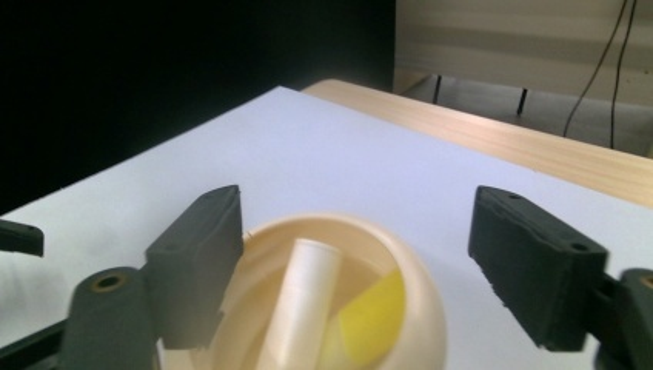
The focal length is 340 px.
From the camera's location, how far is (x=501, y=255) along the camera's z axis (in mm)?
85

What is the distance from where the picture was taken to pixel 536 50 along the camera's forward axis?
46.02 inches

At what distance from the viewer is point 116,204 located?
36.2cm

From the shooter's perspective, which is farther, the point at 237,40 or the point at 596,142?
the point at 596,142

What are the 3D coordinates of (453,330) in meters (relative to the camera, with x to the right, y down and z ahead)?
(0.075, 0.086, 0.197)

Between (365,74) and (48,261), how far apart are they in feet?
3.551

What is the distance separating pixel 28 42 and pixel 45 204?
1.150 feet

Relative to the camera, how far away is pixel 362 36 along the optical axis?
3.686ft

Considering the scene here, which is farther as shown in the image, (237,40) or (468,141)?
(237,40)

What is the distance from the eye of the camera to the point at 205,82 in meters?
0.781

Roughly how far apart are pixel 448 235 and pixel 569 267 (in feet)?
0.642

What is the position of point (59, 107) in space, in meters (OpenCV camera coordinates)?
(-0.488, -0.141, 0.607)

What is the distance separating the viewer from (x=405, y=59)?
1562 mm

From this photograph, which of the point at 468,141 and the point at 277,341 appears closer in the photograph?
the point at 277,341

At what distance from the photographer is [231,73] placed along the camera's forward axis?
819mm

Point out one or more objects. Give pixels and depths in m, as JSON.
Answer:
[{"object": "white tube", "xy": [301, 304], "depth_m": 0.144}]

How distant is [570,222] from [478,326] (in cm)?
11.4

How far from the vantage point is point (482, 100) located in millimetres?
1728
